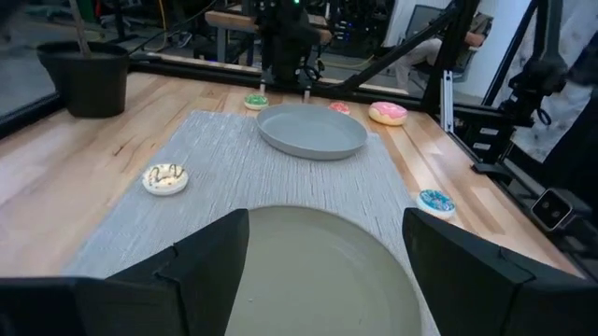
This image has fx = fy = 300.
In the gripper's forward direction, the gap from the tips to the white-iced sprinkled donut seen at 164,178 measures twenty-three centimetres.
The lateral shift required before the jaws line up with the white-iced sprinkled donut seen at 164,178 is seventeen centimetres left.
